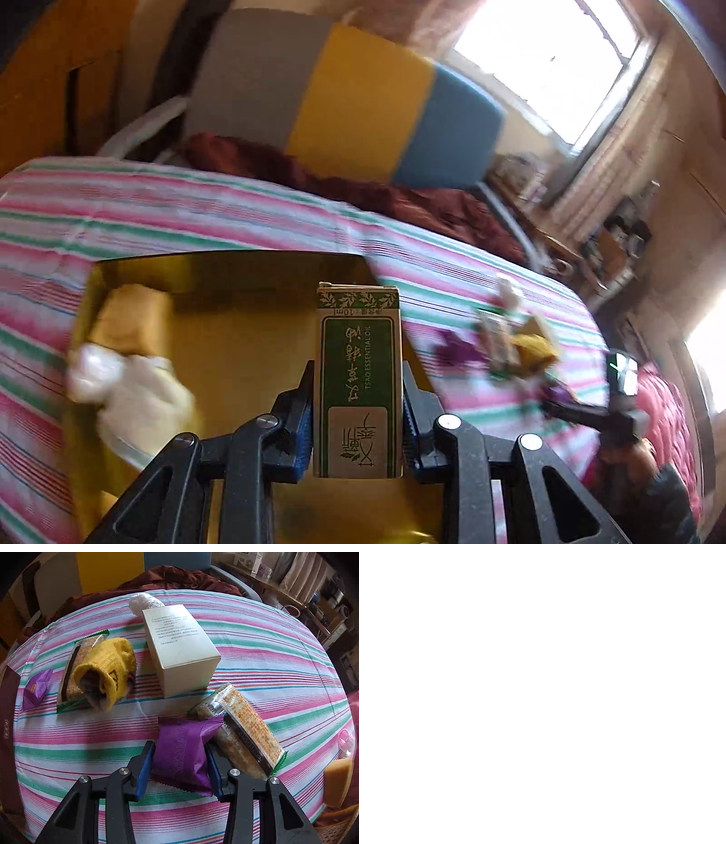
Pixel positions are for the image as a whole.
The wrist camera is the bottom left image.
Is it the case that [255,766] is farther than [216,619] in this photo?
No

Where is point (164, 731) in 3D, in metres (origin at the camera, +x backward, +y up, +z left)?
(-0.109, -0.019, 0.011)

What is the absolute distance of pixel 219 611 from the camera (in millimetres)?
224

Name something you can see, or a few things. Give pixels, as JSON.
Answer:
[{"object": "single yellow knitted sock", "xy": [108, 671]}]

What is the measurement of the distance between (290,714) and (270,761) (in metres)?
0.10

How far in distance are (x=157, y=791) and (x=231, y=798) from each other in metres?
0.08

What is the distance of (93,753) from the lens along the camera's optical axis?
127 millimetres

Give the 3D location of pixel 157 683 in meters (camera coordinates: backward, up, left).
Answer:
(-0.161, 0.029, 0.024)

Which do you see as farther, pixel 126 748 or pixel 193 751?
pixel 126 748

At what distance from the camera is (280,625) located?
0.24 metres

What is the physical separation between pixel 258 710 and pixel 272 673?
0.265 feet

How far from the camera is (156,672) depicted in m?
0.16

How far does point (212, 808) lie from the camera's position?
115 mm

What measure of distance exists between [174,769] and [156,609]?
16.9 centimetres

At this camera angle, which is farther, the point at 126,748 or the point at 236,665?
the point at 236,665

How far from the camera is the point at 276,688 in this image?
6.69 inches

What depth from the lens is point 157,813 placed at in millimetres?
111

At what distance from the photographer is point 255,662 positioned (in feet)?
0.60
